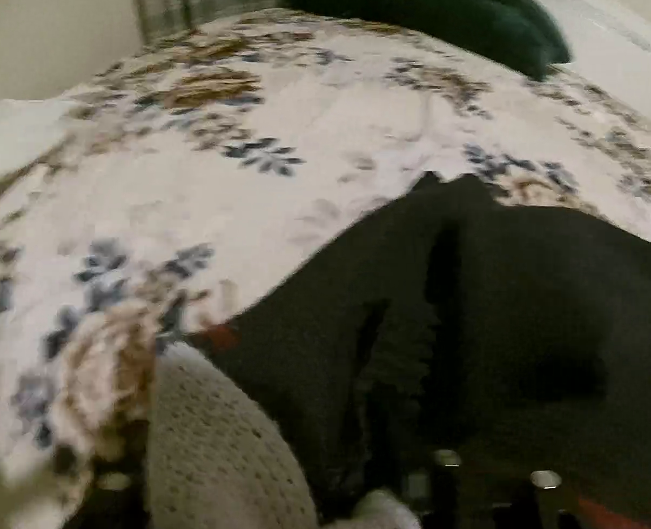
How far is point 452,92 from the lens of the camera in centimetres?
46.9

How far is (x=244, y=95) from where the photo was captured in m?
0.42

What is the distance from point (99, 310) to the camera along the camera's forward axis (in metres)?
0.21

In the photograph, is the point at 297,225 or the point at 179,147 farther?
the point at 179,147

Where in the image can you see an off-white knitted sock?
(242, 483)

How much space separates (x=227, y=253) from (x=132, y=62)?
73.4 cm

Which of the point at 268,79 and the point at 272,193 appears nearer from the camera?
the point at 272,193

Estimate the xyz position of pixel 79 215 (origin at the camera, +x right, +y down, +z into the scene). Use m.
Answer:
(-0.249, -0.060, 0.273)

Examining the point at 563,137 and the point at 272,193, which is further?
the point at 563,137

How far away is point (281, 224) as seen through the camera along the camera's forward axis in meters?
0.26

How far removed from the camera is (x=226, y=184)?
29.5cm

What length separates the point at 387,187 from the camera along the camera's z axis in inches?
11.66

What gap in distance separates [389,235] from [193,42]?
810 mm

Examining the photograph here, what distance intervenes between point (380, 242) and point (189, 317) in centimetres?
13.3

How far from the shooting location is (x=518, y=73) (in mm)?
643

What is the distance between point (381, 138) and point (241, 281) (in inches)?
9.09

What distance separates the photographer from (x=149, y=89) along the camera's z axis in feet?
1.52

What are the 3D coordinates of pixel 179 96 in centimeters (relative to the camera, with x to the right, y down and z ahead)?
(-22.0, -26.5, 43.3)

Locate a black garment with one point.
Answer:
(544, 321)
